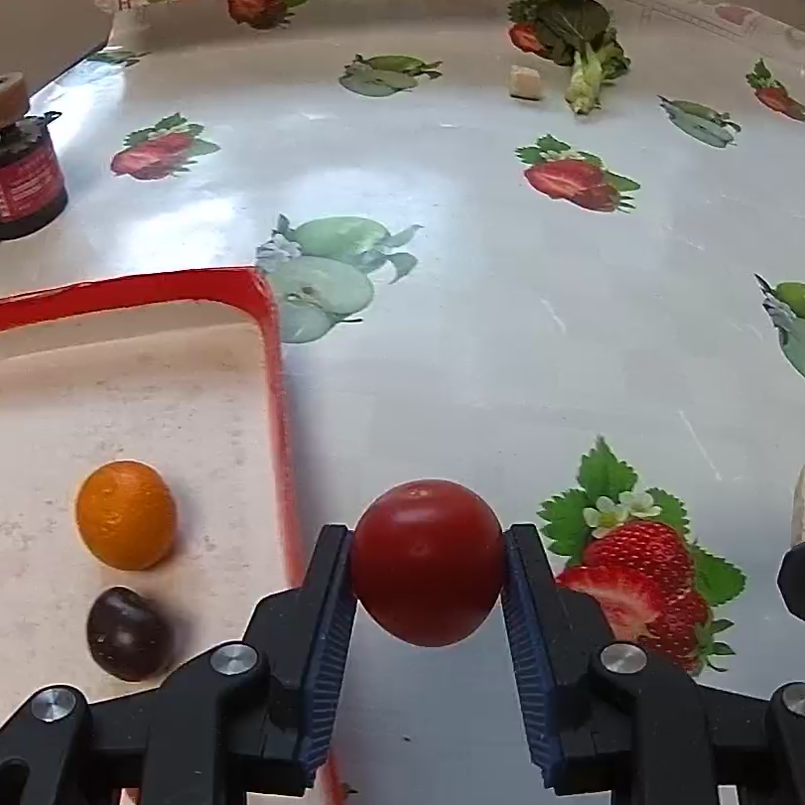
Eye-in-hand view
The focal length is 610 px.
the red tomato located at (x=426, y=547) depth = 4.2 in
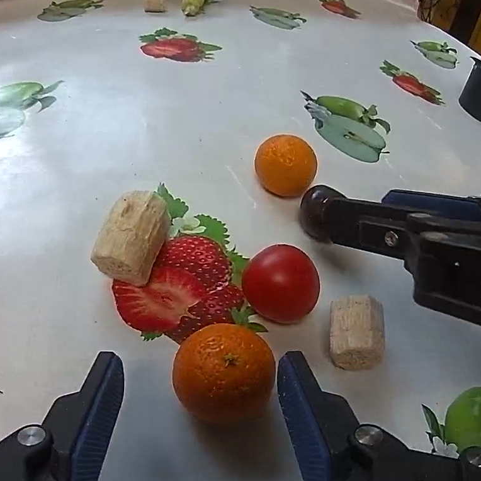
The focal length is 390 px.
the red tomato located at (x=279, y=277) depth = 5.9 in
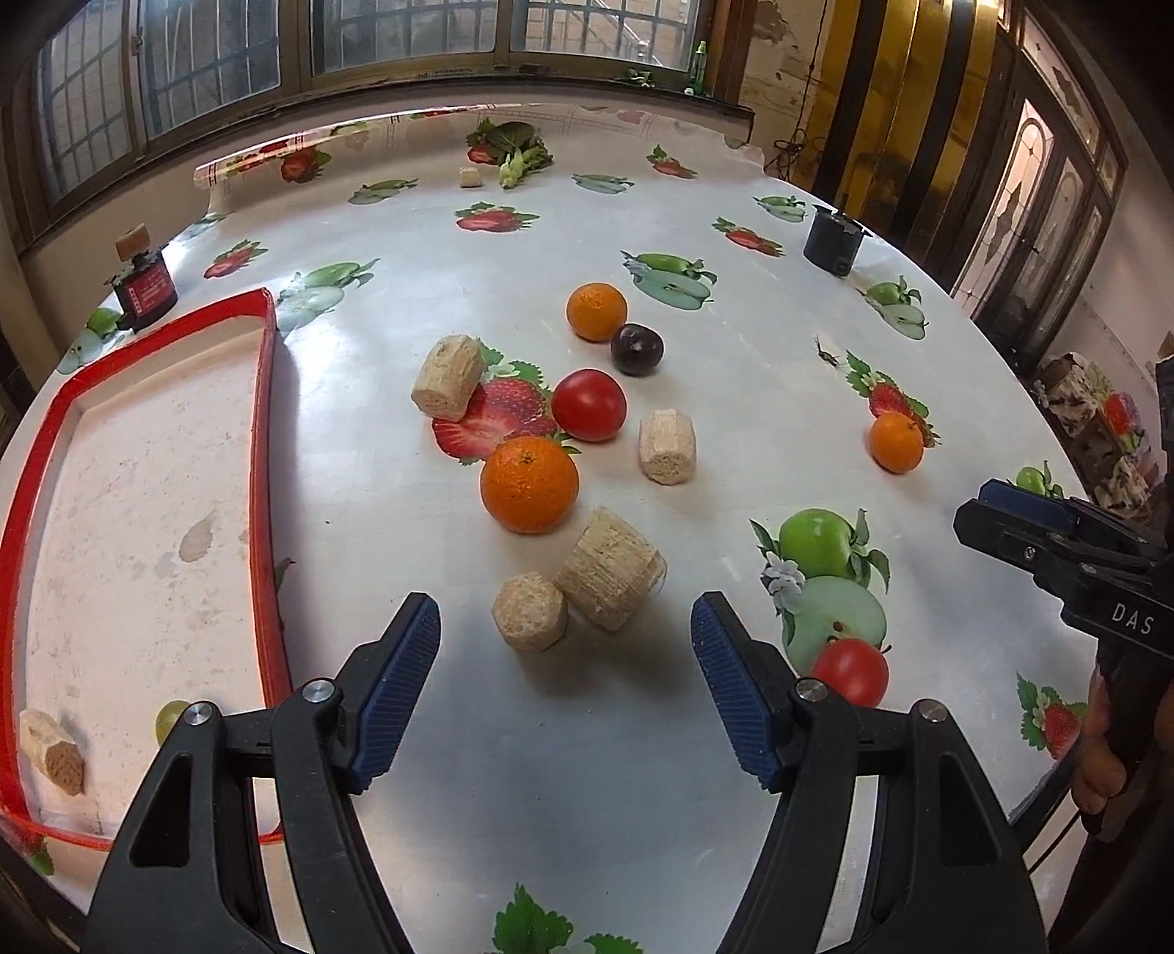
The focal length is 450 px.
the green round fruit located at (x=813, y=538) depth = 7.2 in
